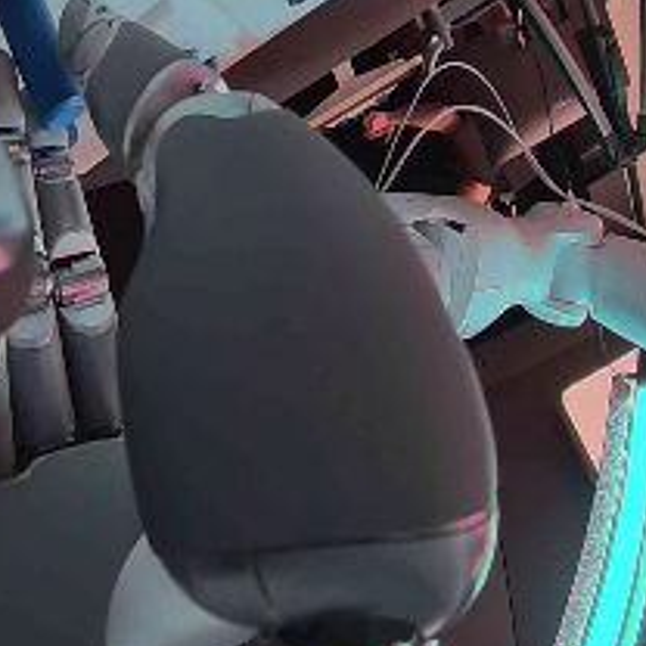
<question>Estimate depth: the spot at 476,138. (in cm)</question>
<answer>Approx. 160.0 centimetres</answer>
<question>Estimate depth: the spot at 159,17. (in cm)</question>
<answer>Approx. 17.1 centimetres</answer>
<question>Estimate depth: the spot at 51,107. (in cm)</question>
<answer>Approx. 8.5 centimetres</answer>
<question>Estimate depth: the spot at 271,79. (in cm)</question>
<answer>Approx. 49.0 centimetres</answer>
<question>Estimate depth: the spot at 482,138. (in cm)</question>
<answer>Approx. 155.6 centimetres</answer>
